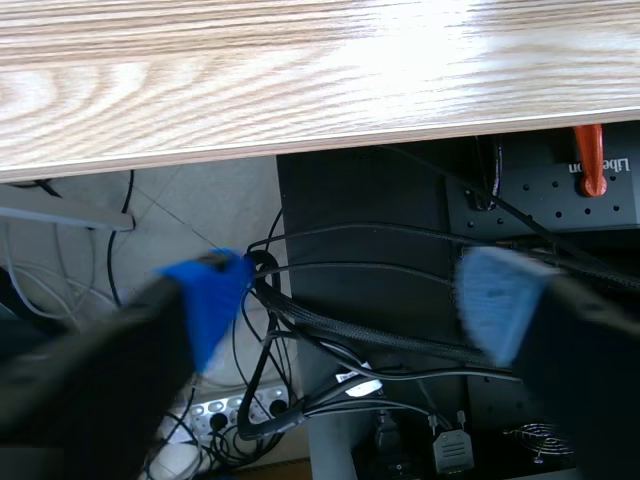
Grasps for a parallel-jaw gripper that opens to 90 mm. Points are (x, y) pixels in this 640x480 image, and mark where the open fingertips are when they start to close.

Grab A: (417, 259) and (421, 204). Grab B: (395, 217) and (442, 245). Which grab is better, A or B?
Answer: A

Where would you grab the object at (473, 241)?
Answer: [[430, 248], [435, 220]]

